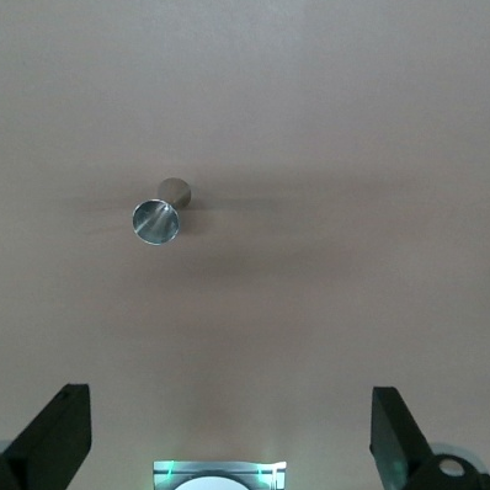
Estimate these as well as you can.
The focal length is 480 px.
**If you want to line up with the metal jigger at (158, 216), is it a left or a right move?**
Left

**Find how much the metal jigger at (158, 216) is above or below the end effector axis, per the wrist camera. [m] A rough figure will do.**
0.03 m up

